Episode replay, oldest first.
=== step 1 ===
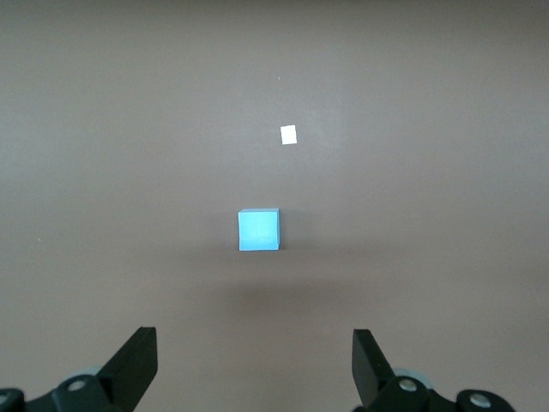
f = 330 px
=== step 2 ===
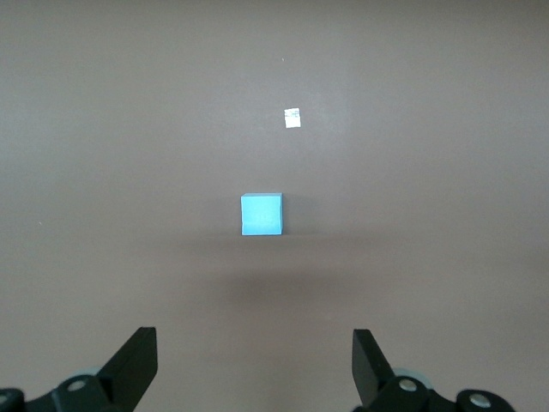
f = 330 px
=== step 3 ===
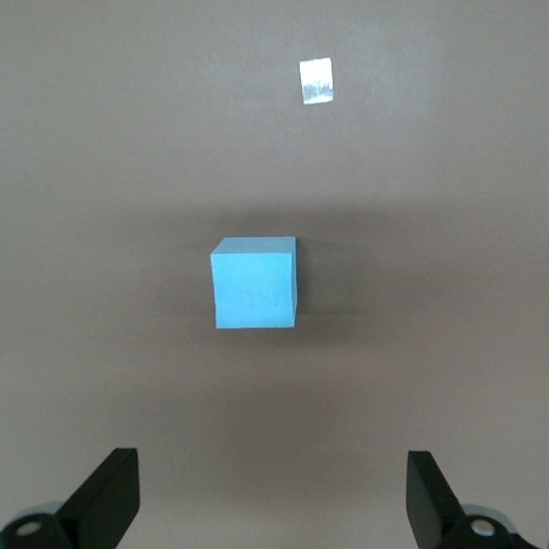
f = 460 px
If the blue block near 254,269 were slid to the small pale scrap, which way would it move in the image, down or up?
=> Up
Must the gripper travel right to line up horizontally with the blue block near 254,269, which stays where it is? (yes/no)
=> No
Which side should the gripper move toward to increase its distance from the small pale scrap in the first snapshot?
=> Left
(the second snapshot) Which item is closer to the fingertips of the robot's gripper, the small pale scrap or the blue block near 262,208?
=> The blue block
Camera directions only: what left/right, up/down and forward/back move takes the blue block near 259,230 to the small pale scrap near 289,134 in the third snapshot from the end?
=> Right 0.048 meters, up 0.157 meters, forward 0.045 meters
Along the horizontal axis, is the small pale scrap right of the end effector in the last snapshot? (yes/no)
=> Yes
